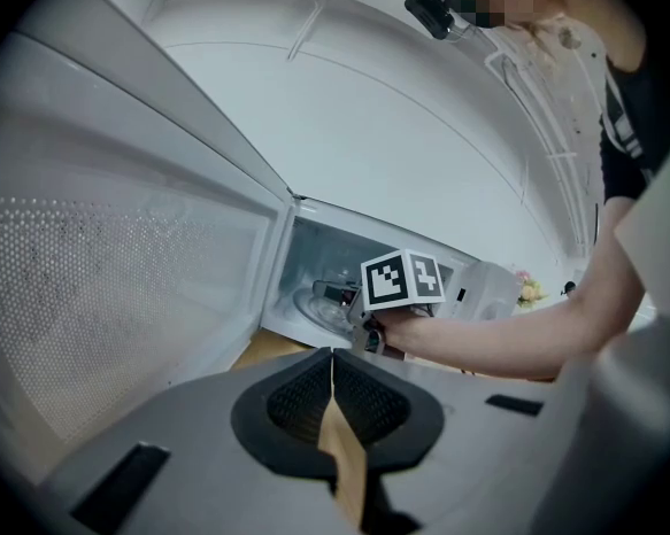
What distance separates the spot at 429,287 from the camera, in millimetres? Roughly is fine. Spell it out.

One hundred ninety-three millimetres

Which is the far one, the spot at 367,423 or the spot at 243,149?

The spot at 243,149

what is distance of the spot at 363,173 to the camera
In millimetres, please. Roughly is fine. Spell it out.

Six hundred ninety-seven millimetres

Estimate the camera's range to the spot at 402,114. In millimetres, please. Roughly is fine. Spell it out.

Nine hundred twenty-six millimetres

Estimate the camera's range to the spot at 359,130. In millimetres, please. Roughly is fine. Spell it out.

Seven hundred five millimetres

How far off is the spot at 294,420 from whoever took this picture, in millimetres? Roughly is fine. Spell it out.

Sixty-eight millimetres

